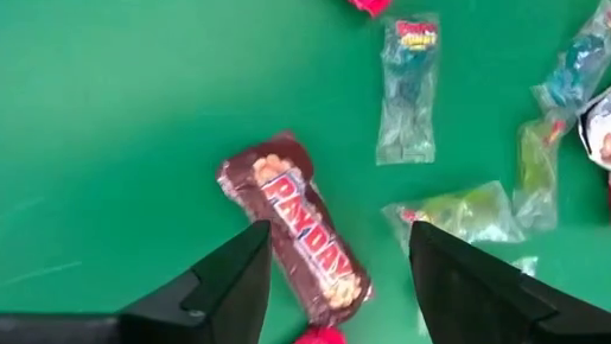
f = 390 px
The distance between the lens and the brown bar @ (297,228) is 16.8 centimetres.
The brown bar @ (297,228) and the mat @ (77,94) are 10.7 centimetres apart.
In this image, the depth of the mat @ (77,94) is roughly 15.4 centimetres.
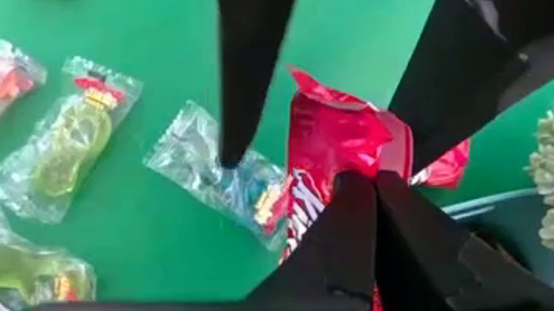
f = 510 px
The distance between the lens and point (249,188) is 24.7 centimetres.
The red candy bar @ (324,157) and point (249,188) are 13.8 centimetres apart.
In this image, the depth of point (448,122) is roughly 11.2 centimetres.
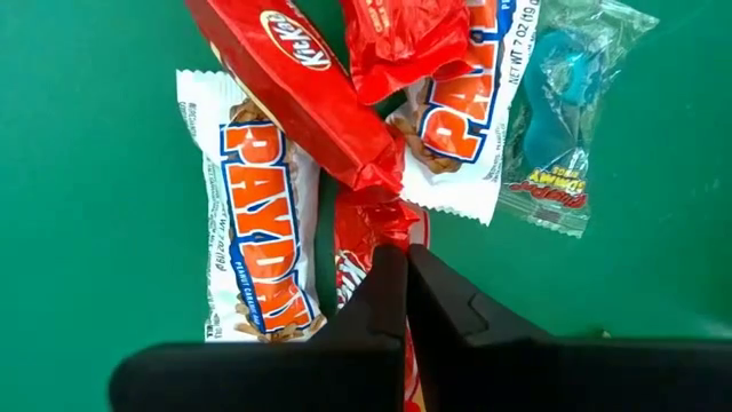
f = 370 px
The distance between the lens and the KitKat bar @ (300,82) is 9.1 centimetres.
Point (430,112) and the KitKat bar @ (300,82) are 3.5 centimetres apart.
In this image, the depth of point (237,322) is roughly 11.9 centimetres.
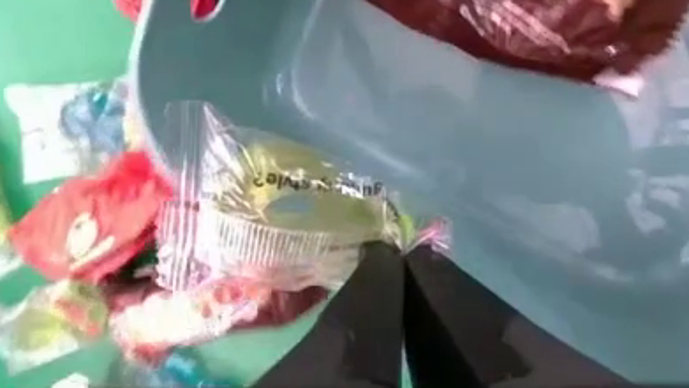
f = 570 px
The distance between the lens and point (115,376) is 23.4 centimetres.
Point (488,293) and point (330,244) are 3.3 centimetres apart.
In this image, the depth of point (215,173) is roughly 10.2 centimetres.
